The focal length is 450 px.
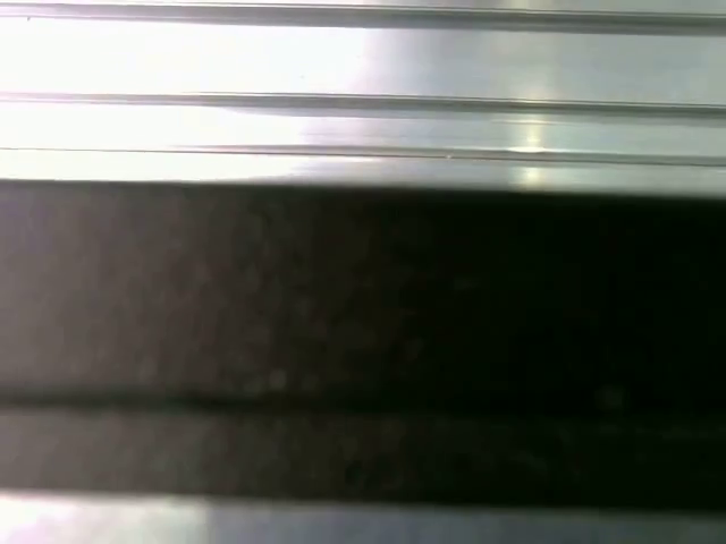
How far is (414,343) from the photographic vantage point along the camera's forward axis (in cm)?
16.4

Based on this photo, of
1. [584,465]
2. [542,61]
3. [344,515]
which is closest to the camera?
[584,465]

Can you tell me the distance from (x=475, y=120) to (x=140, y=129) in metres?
0.145

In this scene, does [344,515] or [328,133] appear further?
[328,133]

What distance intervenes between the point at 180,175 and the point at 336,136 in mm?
69

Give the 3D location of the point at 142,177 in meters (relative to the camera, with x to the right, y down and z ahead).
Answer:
(-0.095, -0.043, 0.194)

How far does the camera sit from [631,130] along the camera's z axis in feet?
0.626

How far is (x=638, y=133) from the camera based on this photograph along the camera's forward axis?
0.191m

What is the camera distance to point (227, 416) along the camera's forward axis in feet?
0.534

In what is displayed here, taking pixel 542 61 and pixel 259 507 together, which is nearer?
pixel 259 507

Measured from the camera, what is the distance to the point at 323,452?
149 millimetres

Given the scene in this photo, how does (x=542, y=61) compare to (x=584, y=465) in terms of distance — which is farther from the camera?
(x=542, y=61)

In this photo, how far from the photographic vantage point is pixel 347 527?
0.157 meters

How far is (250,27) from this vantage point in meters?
0.191

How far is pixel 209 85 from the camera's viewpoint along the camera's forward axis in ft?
0.628

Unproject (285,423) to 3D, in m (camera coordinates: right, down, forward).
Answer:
(-0.026, 0.051, 0.158)

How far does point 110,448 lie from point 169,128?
0.131m

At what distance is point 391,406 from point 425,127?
0.116m

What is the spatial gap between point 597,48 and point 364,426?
0.599 feet

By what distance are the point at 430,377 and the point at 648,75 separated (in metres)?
0.158

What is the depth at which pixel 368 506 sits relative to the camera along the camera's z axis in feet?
0.517

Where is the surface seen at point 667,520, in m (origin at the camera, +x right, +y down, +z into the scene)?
(0.103, 0.082, 0.150)

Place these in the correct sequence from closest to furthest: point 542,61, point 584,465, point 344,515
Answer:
point 584,465
point 344,515
point 542,61
